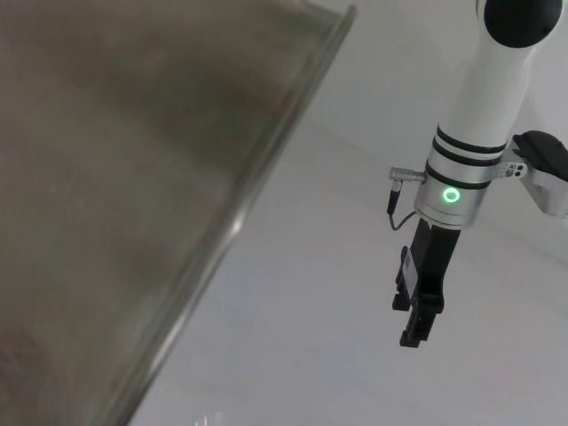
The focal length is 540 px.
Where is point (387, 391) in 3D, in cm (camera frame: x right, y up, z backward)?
(13.0, -23.7, -72.2)

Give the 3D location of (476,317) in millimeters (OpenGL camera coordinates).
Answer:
(284, -157, -826)

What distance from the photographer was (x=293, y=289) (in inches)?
31.33

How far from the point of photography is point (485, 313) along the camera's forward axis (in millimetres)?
833

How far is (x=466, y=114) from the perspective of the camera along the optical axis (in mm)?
472

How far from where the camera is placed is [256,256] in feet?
2.692

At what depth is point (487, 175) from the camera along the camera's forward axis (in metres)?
0.493

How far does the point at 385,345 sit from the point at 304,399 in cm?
14.5

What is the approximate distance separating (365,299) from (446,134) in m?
0.379

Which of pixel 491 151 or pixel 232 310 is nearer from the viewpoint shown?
pixel 491 151

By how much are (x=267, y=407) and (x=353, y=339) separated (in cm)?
15.8

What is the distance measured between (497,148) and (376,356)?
37.8cm

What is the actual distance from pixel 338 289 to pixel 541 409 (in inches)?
12.62

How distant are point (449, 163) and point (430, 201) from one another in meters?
0.043

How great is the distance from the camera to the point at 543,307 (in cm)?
86.2

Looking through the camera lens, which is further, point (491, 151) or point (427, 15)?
point (427, 15)

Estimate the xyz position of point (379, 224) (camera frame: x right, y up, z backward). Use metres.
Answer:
(0.151, -0.017, -0.909)

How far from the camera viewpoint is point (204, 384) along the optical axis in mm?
686

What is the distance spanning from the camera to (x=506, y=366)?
30.74 inches

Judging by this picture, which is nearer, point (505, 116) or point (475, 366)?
point (505, 116)

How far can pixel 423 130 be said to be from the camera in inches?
37.55
